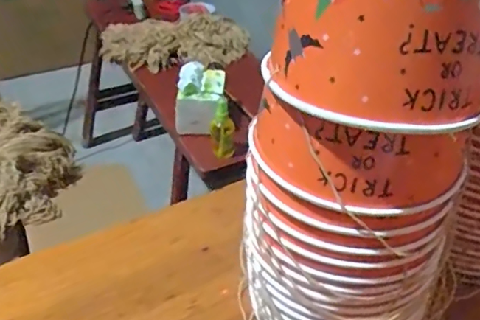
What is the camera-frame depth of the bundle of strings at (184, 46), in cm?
140.0
